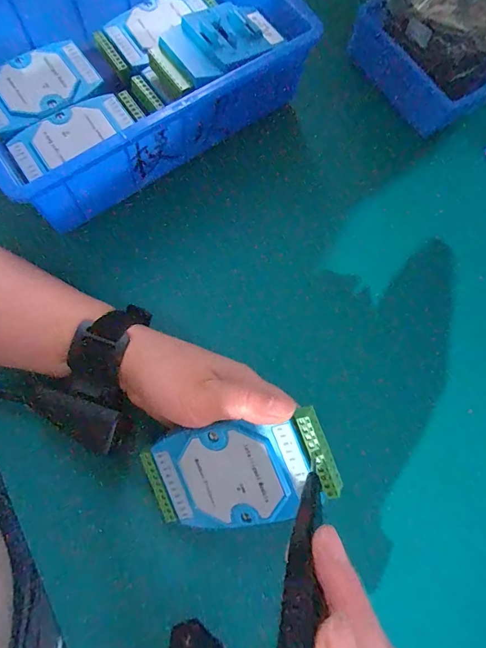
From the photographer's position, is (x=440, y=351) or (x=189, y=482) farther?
(x=440, y=351)

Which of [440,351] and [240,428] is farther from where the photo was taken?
[440,351]

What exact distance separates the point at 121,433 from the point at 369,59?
1.334 feet

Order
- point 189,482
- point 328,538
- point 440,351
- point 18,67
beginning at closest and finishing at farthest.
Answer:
1. point 328,538
2. point 189,482
3. point 18,67
4. point 440,351

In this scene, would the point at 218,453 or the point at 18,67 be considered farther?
the point at 18,67

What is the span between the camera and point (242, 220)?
44.8 cm

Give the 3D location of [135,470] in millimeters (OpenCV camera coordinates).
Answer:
(-81, 108, 288)

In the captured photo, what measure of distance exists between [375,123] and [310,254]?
0.16 m

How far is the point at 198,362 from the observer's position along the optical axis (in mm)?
245

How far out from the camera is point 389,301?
44.9 centimetres

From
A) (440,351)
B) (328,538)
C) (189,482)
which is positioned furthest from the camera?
(440,351)

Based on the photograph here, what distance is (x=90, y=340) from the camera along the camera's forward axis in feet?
0.82

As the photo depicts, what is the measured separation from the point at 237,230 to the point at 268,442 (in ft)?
0.98

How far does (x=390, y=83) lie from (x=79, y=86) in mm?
293

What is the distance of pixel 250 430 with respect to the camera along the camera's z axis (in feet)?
0.76

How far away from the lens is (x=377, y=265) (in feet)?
1.49

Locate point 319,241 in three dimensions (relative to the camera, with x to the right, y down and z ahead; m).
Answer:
(0.094, -0.103, 0.460)

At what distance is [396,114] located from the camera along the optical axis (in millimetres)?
369

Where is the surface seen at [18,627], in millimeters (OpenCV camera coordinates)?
(-225, 302, 397)

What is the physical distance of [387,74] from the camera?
0.35 m

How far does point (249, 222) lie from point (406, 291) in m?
0.20

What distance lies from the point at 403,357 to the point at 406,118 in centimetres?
26.2

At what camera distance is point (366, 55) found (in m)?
0.35
